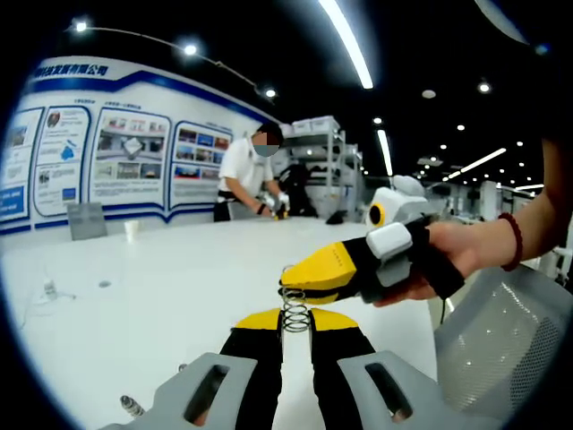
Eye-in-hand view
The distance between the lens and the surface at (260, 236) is 93 cm.
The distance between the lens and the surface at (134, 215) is 155 cm.
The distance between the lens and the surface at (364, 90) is 257 cm.
